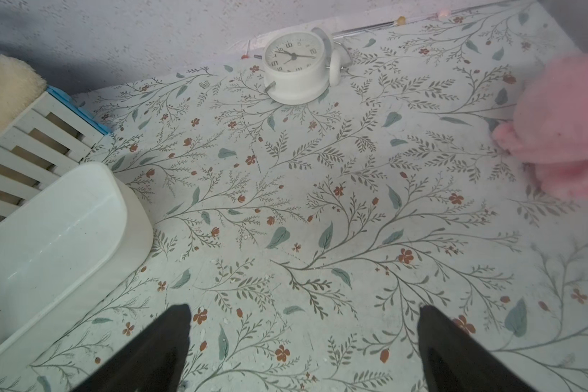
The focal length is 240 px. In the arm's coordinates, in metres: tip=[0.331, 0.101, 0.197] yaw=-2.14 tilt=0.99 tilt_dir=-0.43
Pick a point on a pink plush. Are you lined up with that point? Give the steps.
Pink plush: at (580, 129)
Spot straight below the gripper: (337, 326)
Error right in the image ≈ 0.221 m
Error up in the image ≈ 0.140 m
Image right, in the arm's axes = (cos(yaw), sin(yaw)) = (cos(-2.14), sin(-2.14)) = (-0.539, -0.842)
Image up, in the arm's axes = (-sin(yaw), cos(yaw)) = (0.842, -0.539)
Move = error right * image right + error up * image up = 0.221 * (-0.539, -0.842) + 0.140 * (0.842, -0.539) = (-0.001, -0.262) m
Goal = tip + move = (0.331, 0.101) + (-0.001, -0.262) = (0.330, -0.161) m
Length of the move = sqrt((-0.001)^2 + (-0.262)^2) = 0.262 m
Lined up (within 0.02 m)? 0.262 >= 0.02, so no
